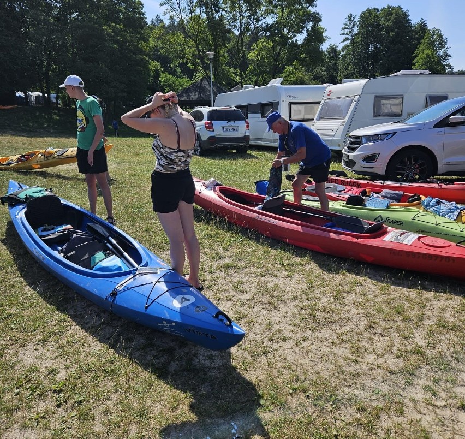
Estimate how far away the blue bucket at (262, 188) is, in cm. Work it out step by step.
Edges: (261, 180), (261, 195)
True size ≈ 27.9 cm
Size in pixels = 195 − 180 = 15 px
Focal length ≈ 350 px
Distance = focal length × true size / size in pixels = 350 × 27.9 / 15 = 651.0 cm
